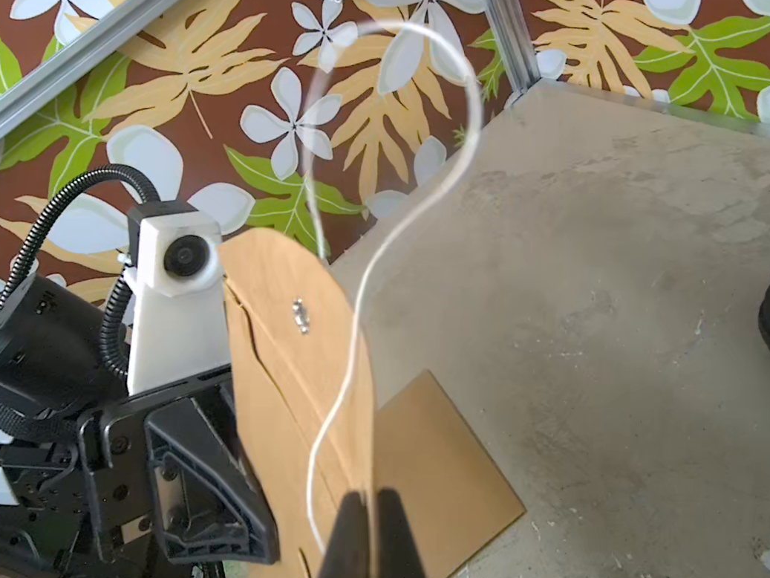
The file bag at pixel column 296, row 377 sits 5.8 cm from the gripper's fingertips.
